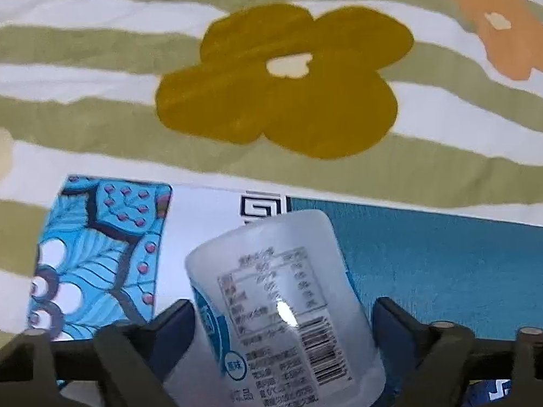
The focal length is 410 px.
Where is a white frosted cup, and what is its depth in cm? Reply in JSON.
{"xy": [287, 317], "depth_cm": 12.2}
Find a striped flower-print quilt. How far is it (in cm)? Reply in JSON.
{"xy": [294, 56], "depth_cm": 44.8}
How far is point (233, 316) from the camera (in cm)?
12.6
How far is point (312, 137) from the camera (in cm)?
40.9
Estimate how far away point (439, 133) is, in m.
0.411
